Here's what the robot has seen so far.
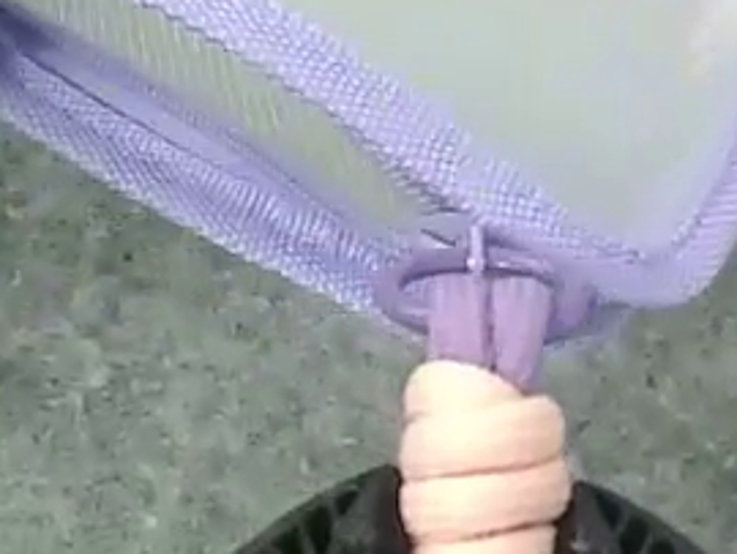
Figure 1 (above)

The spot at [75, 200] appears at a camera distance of 28.2 cm.
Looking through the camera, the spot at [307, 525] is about 12.4 cm away.
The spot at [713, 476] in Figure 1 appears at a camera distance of 26.6 cm.
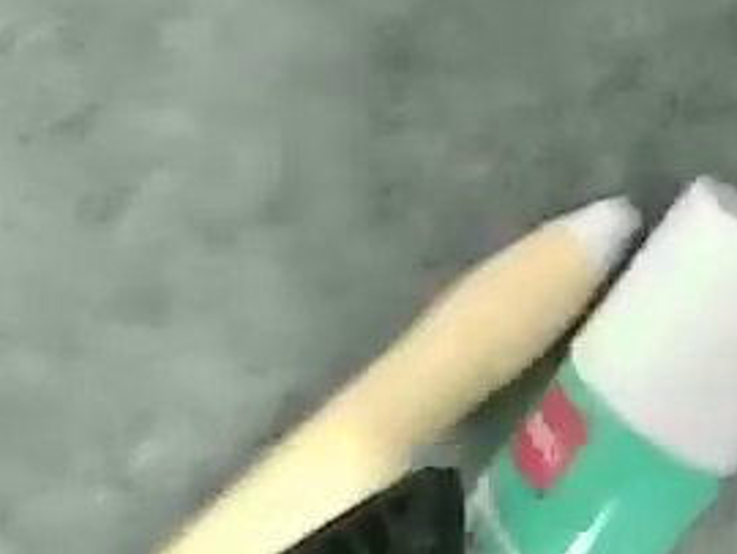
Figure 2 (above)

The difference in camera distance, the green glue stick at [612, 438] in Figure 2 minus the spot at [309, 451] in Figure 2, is -2.4 cm.
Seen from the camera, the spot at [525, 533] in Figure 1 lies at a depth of 12.5 cm.
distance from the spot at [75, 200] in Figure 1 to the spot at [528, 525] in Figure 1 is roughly 17.9 cm
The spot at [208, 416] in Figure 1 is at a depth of 26.9 cm.
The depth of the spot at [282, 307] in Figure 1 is 27.5 cm.
